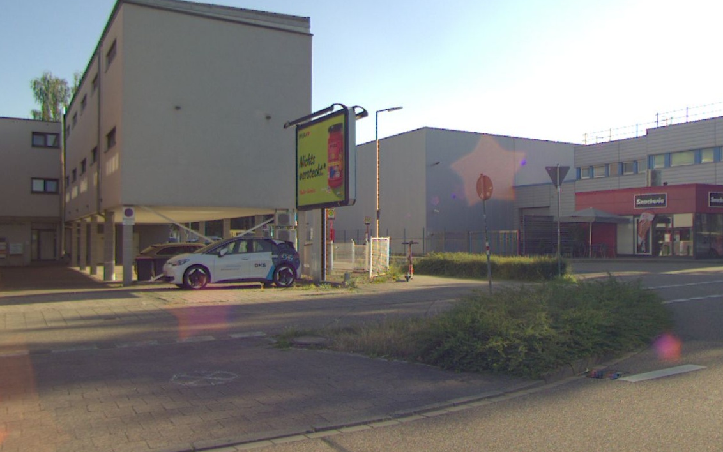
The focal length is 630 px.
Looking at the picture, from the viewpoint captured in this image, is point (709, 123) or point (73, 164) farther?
point (709, 123)

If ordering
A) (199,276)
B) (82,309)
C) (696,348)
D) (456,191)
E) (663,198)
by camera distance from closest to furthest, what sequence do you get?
(696,348), (82,309), (199,276), (663,198), (456,191)

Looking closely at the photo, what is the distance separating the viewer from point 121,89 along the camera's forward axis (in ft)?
71.8

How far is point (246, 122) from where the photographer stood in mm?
24058

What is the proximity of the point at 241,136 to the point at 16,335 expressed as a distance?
52.1ft

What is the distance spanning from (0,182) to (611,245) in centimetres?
3900

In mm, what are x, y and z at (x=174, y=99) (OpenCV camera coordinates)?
(-6700, -4366, 22694)

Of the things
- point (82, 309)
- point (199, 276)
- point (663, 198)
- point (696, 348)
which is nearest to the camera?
point (696, 348)

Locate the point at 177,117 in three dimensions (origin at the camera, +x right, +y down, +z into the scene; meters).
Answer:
(-6.60, -3.78, 22.82)

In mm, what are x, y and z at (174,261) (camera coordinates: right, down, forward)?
(-5423, 981, 18386)

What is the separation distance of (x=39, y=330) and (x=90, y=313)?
1691 mm

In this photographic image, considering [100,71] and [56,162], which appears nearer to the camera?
[100,71]

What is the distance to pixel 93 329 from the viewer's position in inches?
369

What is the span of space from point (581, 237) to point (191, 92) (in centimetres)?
2580

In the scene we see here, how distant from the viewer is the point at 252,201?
80.5 feet

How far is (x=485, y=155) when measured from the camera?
5803 centimetres

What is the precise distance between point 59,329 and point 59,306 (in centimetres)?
269

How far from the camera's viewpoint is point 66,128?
3994 cm

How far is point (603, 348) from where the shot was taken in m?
8.50

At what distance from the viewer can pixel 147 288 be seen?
50.3ft

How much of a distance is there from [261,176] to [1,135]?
87.9 ft

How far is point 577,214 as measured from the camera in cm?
3501

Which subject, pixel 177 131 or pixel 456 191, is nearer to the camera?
pixel 177 131
